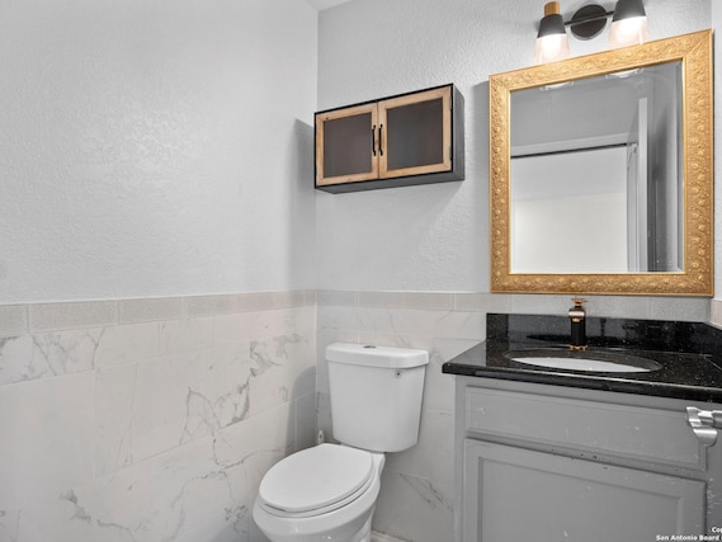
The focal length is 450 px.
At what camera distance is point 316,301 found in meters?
2.22

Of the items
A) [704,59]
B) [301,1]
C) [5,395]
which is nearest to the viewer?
[5,395]

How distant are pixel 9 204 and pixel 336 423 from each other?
4.55ft

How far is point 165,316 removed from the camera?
1488 mm

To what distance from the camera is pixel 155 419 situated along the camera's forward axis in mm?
1445

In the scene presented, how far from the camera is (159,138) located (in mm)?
1475

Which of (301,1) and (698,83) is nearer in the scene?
(698,83)

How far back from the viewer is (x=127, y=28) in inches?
54.2

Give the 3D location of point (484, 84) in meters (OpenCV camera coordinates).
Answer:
(0.51, -0.77, 1.85)

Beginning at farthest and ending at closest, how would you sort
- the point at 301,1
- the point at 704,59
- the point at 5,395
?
the point at 301,1 > the point at 704,59 > the point at 5,395

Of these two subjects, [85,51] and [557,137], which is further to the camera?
[557,137]

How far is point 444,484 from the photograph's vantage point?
190 centimetres

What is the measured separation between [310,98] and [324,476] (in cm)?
170

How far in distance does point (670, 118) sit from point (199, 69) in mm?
1671

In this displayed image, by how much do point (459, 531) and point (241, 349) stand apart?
1.01m

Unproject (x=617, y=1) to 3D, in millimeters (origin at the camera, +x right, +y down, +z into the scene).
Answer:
(921, -967, 1609)

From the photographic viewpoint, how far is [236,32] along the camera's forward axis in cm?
178

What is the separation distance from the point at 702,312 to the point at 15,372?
6.72 ft

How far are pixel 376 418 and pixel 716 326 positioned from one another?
1.20 m

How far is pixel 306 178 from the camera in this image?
7.14 ft

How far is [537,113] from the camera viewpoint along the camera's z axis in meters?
1.75

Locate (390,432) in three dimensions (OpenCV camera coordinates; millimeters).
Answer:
(119, 654, 1813)

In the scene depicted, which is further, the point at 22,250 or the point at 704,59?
the point at 704,59
